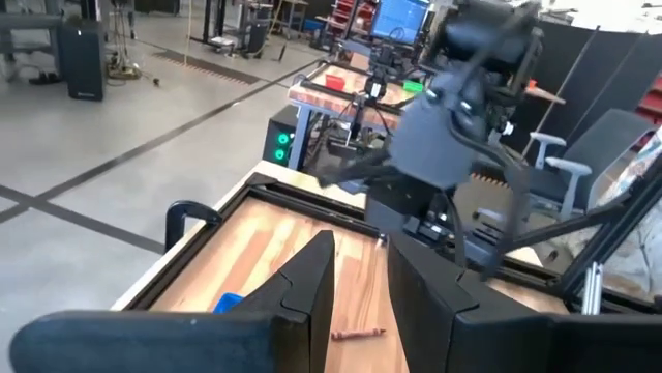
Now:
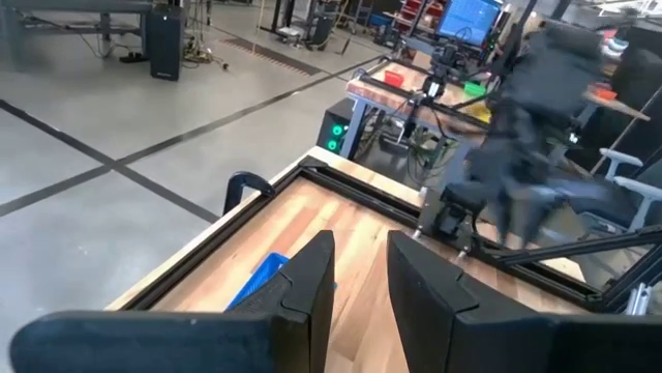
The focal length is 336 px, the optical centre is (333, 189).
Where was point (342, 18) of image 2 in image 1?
[276, 24]
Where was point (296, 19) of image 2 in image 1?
[228, 27]
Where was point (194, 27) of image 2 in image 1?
[117, 41]
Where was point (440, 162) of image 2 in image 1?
[387, 159]
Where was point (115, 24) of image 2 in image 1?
[19, 42]
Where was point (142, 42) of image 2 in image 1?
[55, 61]
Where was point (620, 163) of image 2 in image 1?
[547, 144]
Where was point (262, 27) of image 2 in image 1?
[192, 38]
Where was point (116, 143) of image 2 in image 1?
[33, 177]
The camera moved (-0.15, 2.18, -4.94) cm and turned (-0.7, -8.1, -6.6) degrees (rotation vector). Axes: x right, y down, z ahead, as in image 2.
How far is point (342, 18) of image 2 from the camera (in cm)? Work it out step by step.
Match in image 1: (276, 24)
Lens distortion: small
Without the rotation = (276, 24) rotated by (0.7, 8.1, 6.6) degrees = (343, 18)
Parallax in x = 343 - 342 = 1 px, too small to triangulate
Estimated depth ≈ 576.9 cm
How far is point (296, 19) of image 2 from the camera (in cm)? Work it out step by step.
Match in image 1: (228, 27)
Lens distortion: small
Without the rotation = (228, 27) rotated by (0.7, 8.1, 6.6) degrees = (297, 19)
Parallax in x = 297 - 296 = 1 px, too small to triangulate
Estimated depth ≈ 578.6 cm
